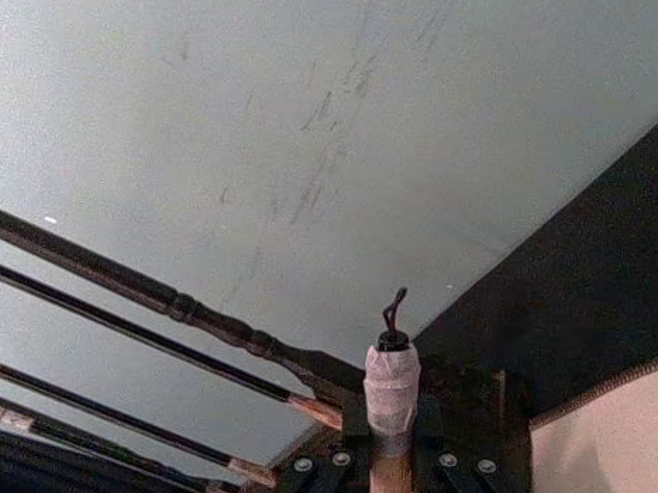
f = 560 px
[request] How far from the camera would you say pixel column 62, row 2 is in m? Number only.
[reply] 0.361
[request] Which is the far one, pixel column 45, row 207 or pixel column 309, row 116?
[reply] pixel column 45, row 207
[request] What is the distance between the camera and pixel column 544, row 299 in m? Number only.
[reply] 0.351
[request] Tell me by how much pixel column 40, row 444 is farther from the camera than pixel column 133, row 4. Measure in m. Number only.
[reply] 0.693
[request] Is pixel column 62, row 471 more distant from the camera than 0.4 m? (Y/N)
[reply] Y
